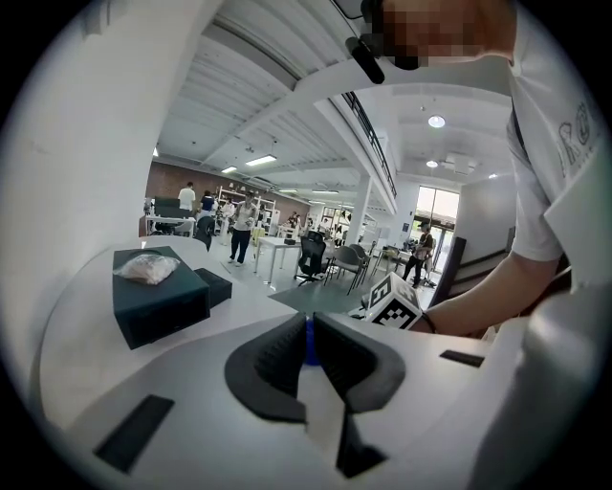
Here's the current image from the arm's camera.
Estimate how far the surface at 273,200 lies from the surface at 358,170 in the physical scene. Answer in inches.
approximately 103.8 inches

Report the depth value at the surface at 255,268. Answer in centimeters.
approximately 282.9 centimeters

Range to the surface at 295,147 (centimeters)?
approximately 276.1 centimeters

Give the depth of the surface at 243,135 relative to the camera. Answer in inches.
approximately 86.6 inches

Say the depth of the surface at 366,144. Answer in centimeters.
approximately 221.5 centimeters

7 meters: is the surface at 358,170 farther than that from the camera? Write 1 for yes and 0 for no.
0

